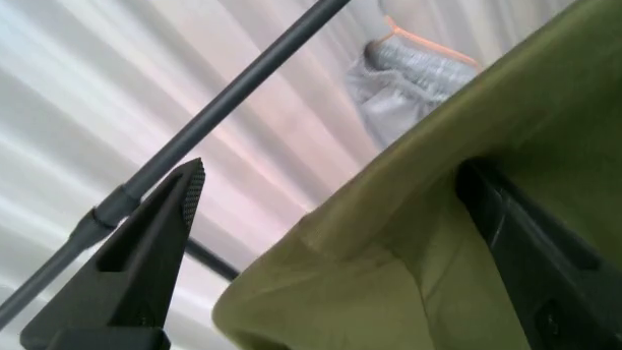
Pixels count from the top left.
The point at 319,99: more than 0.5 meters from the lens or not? Yes.
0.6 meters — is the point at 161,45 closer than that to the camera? No.
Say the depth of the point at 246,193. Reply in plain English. I'd say 1.237 meters.
